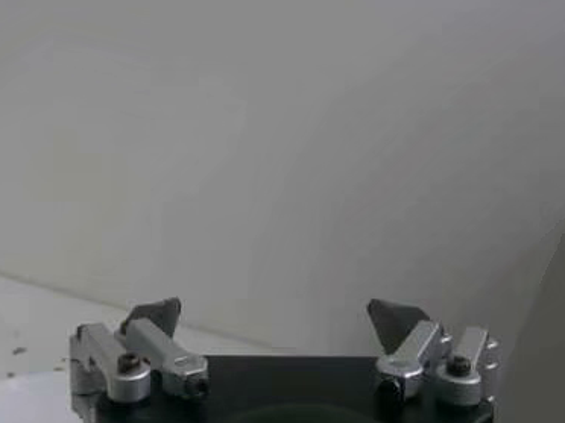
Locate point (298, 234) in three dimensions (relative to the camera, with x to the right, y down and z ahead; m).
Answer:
(0.018, 0.026, 0.597)

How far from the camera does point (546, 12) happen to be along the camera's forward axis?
581 mm

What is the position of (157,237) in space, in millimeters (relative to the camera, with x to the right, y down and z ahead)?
(-149, 30, 582)

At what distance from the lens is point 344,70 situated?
1.869ft

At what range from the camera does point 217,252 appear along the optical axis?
1.941 feet

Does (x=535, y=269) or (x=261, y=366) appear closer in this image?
(x=261, y=366)

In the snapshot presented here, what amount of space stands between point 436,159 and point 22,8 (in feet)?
1.657

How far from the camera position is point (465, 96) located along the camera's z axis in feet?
1.928

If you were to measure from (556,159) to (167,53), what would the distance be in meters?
0.476

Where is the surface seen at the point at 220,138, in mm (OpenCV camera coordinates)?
(-72, -85, 570)

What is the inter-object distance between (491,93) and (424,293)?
9.89 inches

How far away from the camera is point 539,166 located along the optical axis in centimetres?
61.0

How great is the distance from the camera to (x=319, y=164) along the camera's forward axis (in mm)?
585

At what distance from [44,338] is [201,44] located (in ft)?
1.146

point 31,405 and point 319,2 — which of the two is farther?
point 319,2

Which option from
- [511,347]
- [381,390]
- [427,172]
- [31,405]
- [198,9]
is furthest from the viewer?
[511,347]

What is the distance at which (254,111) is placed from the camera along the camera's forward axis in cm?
56.8

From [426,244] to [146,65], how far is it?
15.39 inches

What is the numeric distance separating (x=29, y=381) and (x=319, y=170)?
369 millimetres

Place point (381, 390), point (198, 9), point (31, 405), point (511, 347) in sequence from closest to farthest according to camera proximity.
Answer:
point (381, 390), point (31, 405), point (198, 9), point (511, 347)

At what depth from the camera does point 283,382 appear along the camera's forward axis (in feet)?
0.506

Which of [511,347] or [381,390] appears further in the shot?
[511,347]

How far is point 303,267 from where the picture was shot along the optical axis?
1.982ft
